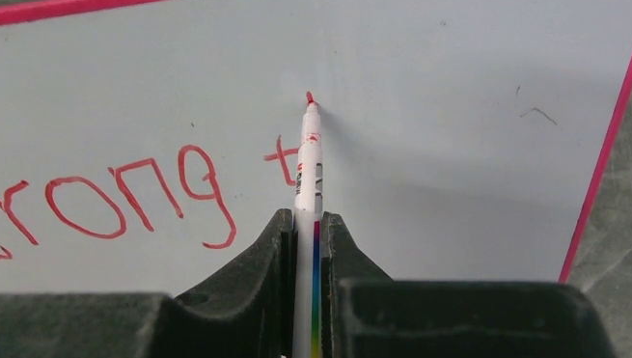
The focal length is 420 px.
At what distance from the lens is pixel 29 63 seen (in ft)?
0.542

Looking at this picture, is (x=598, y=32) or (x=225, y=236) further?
(x=225, y=236)

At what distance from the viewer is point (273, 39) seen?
0.169m

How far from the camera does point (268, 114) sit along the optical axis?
0.189m

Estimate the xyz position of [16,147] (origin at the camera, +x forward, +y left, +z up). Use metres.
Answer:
(0.186, 0.132, 0.014)

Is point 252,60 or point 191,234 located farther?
point 191,234

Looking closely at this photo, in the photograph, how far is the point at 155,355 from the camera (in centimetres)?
4.0

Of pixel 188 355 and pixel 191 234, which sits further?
pixel 191 234

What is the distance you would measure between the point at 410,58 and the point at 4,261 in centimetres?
23.1

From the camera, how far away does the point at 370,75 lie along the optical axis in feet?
0.600

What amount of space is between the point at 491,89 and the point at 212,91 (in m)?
0.128

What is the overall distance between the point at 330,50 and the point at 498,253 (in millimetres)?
175

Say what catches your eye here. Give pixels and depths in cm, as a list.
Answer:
- white marker [308, 162]: 15.7 cm

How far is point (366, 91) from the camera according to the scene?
18.7cm

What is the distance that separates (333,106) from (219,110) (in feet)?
0.166

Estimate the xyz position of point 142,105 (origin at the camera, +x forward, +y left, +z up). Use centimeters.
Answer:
(18.0, 7.4, 3.1)

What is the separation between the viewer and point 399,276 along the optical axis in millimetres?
265

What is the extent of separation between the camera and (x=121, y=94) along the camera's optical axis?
0.579 ft
